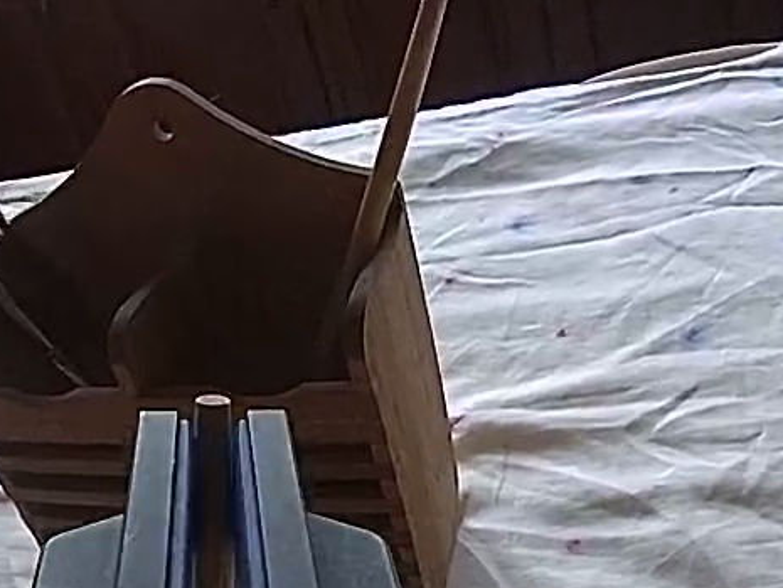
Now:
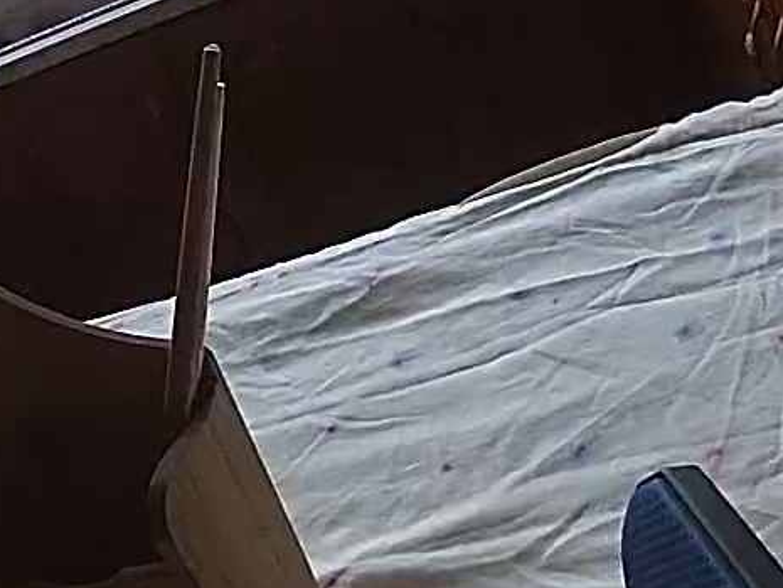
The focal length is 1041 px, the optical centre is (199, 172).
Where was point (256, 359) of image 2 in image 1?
hidden
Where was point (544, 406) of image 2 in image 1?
[659, 288]
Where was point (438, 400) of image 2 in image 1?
[556, 267]
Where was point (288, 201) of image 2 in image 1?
[376, 55]
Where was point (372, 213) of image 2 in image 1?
[457, 82]
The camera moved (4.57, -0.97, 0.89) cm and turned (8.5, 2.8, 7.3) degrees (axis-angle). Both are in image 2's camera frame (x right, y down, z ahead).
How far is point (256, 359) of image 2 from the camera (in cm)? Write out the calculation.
Match in image 1: hidden, so can't triangulate
Depth by eye ≈ 56.5 cm
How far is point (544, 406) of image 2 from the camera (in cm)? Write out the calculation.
Match in image 1: (659, 288)
Lens distortion: too large to triangulate
Depth by eye ≈ 42.5 cm
